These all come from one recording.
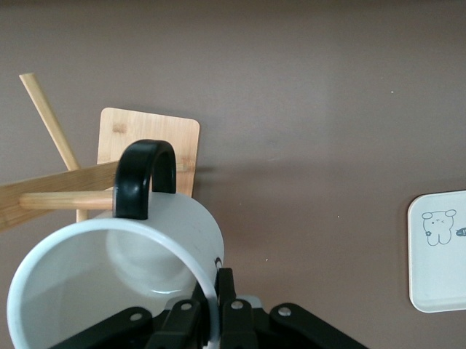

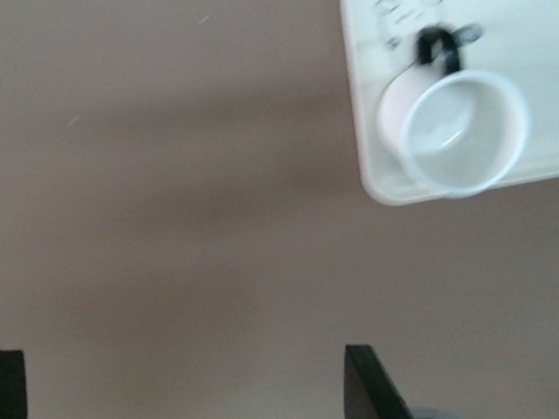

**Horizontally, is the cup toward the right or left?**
Right

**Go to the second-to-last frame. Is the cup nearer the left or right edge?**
Left

